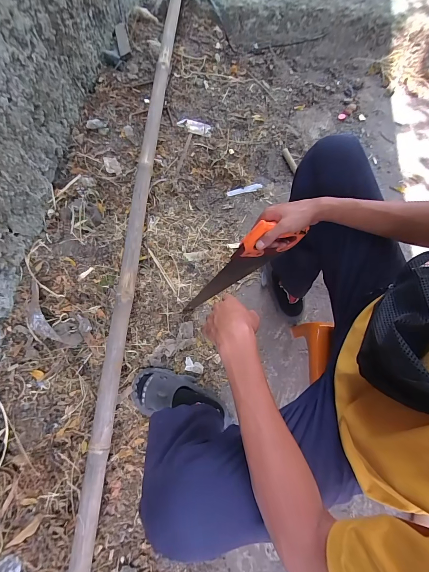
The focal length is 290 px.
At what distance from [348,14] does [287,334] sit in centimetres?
154.0

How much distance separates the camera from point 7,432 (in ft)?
2.626

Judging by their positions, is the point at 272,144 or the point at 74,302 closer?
the point at 74,302

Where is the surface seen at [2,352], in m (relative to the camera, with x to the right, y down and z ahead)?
(-0.605, 0.190, 0.815)

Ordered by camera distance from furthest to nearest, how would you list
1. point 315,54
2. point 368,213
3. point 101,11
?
1. point 315,54
2. point 101,11
3. point 368,213

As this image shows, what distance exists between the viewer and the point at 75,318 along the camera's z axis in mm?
836

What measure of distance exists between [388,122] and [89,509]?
1.794 m

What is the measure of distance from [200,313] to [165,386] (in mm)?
265

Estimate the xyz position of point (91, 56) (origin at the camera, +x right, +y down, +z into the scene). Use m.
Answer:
(-0.476, -0.892, 1.108)

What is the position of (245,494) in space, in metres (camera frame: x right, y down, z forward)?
(0.040, 0.269, 0.368)

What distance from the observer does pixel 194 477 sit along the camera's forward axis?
365 mm

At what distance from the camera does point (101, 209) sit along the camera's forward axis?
965 millimetres

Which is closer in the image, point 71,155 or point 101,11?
point 71,155

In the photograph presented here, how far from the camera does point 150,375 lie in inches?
33.80

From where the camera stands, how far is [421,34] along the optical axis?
1.368 m

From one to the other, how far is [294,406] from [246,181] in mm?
894

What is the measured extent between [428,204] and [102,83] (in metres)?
1.246

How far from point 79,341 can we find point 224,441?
0.579 meters

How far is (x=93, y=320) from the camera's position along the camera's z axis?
2.812 ft

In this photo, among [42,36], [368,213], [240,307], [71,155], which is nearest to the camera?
[240,307]

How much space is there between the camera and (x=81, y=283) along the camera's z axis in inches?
34.25

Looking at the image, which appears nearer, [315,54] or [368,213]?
[368,213]

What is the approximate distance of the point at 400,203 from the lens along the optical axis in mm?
501
